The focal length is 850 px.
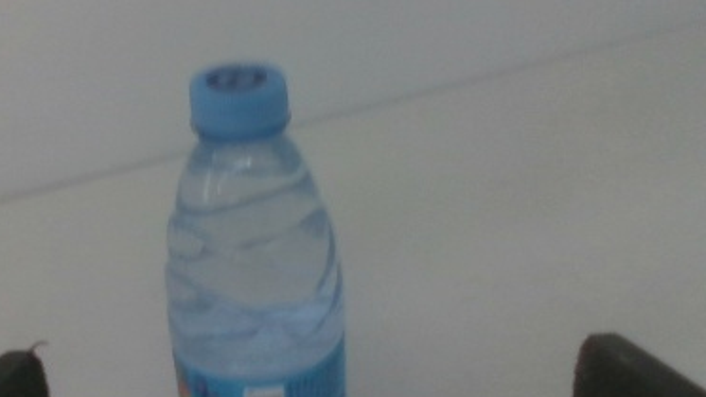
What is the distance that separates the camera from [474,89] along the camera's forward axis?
0.640m

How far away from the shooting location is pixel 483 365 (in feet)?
1.279

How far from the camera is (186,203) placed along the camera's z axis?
273 mm

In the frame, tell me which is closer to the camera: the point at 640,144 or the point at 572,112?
the point at 640,144

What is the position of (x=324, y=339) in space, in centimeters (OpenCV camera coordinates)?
(-1.0, 5.0, 30.4)

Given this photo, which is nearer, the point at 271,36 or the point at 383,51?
the point at 271,36

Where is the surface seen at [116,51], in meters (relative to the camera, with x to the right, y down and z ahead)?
(-0.144, -0.090, 0.514)

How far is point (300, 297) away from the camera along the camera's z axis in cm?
28.6

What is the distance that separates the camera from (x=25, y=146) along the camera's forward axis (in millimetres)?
517

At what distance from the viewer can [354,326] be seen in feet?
1.360

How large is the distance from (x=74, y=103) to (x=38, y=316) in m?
0.151

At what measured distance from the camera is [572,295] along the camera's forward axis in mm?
431

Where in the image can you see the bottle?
[258, 301]

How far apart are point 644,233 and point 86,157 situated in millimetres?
337

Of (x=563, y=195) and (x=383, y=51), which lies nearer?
(x=563, y=195)

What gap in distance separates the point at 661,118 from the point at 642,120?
1.3 centimetres

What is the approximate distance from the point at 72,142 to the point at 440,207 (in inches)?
9.16

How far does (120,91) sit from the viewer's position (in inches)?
20.80
